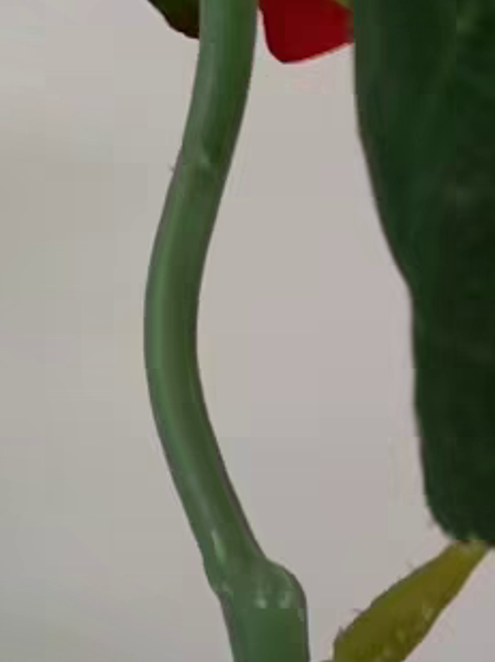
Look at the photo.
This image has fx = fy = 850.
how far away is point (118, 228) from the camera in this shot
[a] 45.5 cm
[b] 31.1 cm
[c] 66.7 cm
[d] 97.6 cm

b

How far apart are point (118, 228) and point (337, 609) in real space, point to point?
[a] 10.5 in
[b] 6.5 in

b

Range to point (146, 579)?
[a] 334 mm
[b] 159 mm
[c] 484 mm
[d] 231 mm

a

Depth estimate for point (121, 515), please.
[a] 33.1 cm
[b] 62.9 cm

a

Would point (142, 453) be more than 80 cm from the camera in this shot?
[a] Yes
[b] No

b

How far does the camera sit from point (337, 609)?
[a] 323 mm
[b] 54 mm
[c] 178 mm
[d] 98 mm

a

